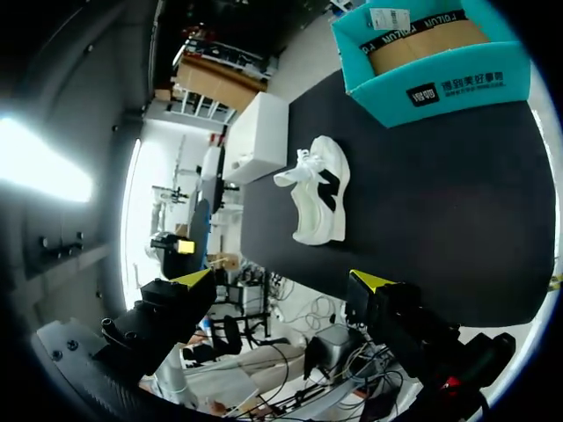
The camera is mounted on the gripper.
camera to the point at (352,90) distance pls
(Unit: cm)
26.0

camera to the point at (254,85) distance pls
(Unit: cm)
298.8

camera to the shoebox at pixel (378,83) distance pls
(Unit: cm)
22.5

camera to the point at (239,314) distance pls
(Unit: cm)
192.1

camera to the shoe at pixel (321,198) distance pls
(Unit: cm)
41.5

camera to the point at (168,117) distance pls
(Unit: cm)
417.3

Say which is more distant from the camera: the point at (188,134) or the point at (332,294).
point at (188,134)

